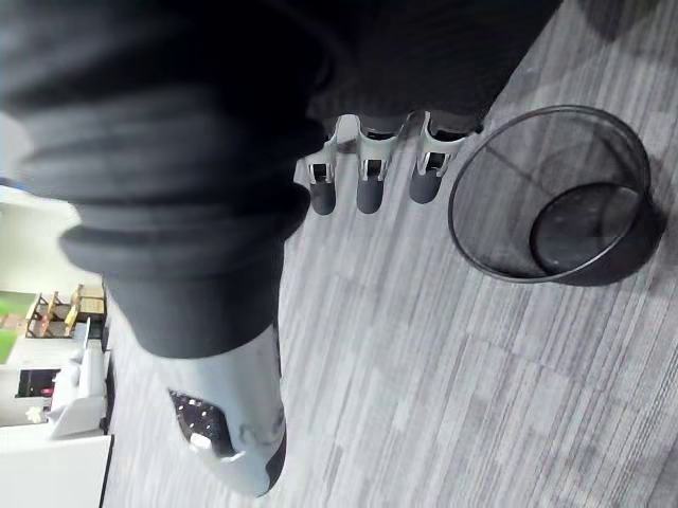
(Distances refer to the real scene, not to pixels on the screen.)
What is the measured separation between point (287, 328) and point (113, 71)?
128.1cm

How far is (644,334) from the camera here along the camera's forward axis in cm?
46.8

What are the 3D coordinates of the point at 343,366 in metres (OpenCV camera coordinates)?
(0.047, 0.308, 0.973)

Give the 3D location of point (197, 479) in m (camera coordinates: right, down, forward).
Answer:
(-0.706, 1.161, 1.729)

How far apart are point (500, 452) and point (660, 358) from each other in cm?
30.6

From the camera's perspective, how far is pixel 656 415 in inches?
17.47

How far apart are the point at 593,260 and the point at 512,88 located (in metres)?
0.451

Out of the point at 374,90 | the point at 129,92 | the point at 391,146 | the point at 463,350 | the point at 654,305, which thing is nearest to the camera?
the point at 129,92

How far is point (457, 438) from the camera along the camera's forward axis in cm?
66.6

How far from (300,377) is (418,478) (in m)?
0.536

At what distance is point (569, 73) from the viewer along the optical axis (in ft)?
1.970

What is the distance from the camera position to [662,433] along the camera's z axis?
43.5cm

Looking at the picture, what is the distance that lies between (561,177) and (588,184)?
0.047 metres

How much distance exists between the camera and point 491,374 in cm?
63.4

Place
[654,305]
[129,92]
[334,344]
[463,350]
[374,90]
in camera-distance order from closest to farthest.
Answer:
[129,92] < [374,90] < [654,305] < [463,350] < [334,344]

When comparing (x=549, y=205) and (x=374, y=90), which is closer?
(x=374, y=90)

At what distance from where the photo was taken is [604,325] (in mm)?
508

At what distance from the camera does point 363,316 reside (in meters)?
0.936

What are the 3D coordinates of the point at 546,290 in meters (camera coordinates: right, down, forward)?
(0.399, 0.045, 0.583)

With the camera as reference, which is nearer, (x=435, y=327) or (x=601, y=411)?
(x=601, y=411)

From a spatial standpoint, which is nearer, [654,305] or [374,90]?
[374,90]

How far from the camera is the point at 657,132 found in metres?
0.490

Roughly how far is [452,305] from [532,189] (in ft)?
0.938
